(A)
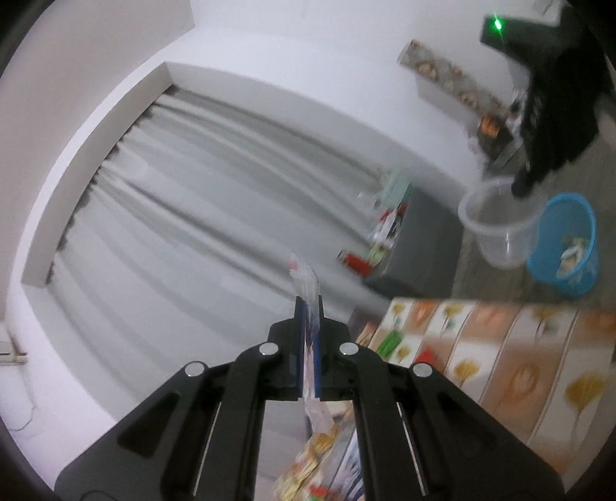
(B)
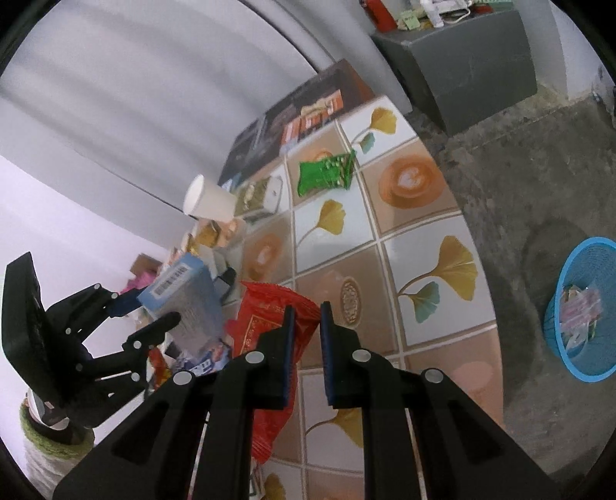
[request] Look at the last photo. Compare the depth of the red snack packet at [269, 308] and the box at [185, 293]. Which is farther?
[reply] The box is the farther one.
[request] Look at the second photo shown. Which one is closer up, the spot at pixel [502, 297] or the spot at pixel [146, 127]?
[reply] It looks like the spot at pixel [502, 297] is nearer.
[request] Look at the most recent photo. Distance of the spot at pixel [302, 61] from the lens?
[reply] It's about 0.64 m away.
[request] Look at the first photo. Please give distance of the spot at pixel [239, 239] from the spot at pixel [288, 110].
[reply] I'd say 0.84 m.
